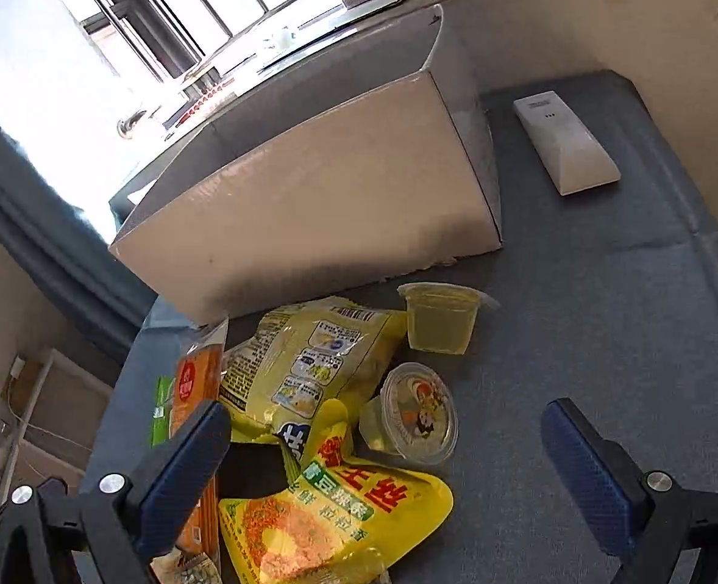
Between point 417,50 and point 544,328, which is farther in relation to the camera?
point 417,50

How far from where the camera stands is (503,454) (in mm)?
145

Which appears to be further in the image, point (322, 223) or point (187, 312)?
point (187, 312)

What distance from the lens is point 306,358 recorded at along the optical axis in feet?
0.623

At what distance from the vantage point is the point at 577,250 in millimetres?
186

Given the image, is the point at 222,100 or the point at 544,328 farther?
the point at 222,100

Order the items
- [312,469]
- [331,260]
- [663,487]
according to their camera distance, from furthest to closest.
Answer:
[331,260], [312,469], [663,487]

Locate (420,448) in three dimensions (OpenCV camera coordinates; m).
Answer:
(0.025, 0.065, 0.145)

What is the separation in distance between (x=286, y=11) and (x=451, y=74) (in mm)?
764

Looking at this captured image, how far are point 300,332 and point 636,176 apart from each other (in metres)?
0.235

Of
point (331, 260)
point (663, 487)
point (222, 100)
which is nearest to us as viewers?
point (663, 487)

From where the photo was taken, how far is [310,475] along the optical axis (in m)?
0.141

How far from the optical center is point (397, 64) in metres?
0.306

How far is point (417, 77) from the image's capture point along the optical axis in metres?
0.144

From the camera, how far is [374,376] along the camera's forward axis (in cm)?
18.5

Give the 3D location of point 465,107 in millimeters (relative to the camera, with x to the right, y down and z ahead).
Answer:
(65, -114, 205)

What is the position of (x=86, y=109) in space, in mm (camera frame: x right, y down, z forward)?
(-642, -421, 624)

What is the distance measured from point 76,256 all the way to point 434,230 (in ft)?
2.296

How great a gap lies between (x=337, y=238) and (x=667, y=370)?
19.3cm

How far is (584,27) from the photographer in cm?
25.6

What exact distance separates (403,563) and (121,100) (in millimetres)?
1050

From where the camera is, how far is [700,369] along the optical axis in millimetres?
112

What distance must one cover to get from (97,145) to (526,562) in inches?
38.19
